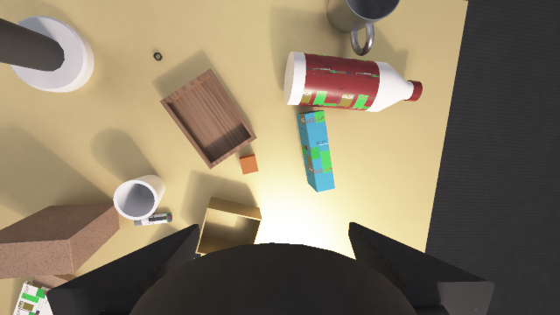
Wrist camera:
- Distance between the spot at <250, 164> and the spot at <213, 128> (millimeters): 77
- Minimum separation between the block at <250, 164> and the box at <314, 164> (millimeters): 74
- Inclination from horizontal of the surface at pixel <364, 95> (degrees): 29
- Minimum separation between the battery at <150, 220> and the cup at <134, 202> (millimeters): 20
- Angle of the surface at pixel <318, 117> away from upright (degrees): 90
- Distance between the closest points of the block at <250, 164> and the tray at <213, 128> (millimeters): 11
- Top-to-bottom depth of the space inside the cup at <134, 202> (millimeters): 59
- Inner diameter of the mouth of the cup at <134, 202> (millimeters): 44
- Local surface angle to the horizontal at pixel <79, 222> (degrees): 90
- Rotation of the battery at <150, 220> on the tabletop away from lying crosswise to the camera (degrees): 4
